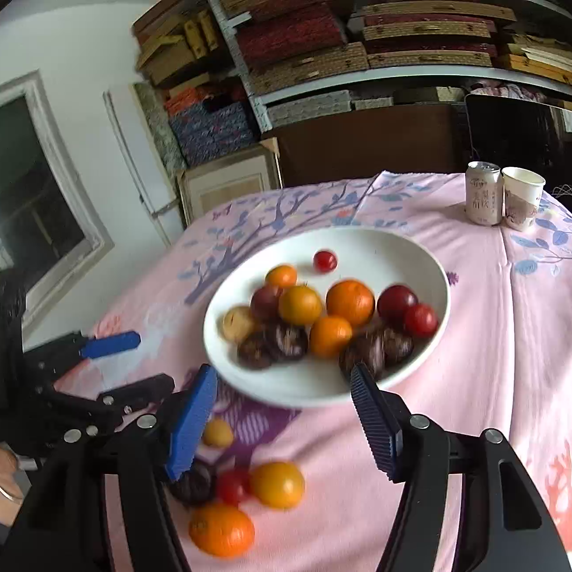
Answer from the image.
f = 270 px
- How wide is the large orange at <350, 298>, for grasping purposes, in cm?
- roughly 4.5 centimeters
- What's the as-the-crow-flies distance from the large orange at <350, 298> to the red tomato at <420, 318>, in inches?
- My estimate is 2.6 inches.
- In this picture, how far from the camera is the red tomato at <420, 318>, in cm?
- Approximately 19.1 centimeters.
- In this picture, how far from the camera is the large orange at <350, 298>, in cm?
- Estimated at 23.2 centimeters.
